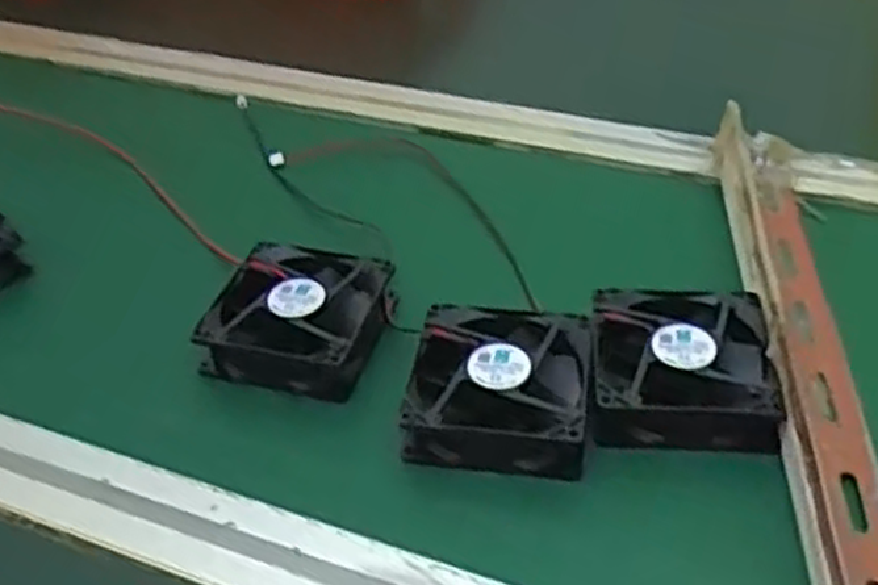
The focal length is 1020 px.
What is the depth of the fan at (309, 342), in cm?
51.6
